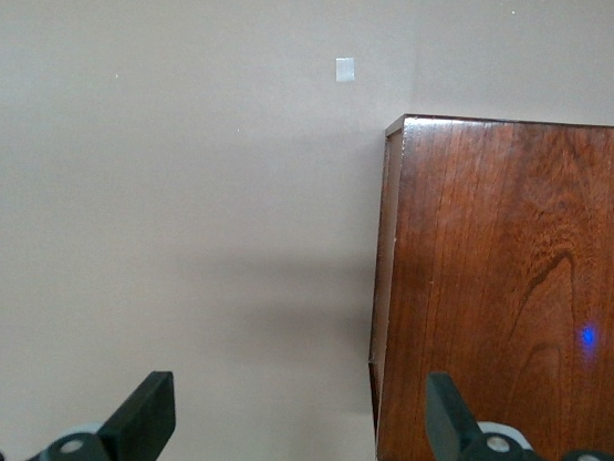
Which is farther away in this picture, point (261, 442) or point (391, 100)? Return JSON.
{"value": "point (261, 442)"}
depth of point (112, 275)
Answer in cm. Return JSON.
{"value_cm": 64}
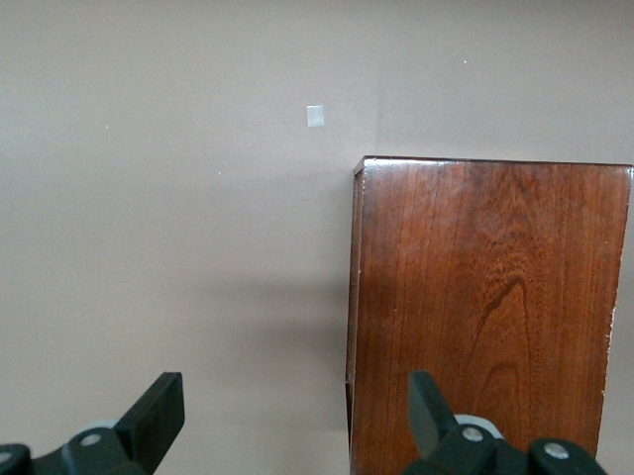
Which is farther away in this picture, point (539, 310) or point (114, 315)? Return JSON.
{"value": "point (114, 315)"}
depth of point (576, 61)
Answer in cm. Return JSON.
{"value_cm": 54}
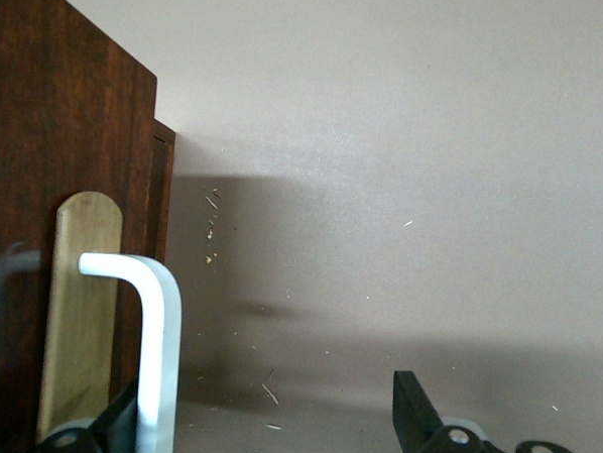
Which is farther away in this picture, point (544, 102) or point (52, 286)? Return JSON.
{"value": "point (544, 102)"}
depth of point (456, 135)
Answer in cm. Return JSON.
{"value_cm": 26}
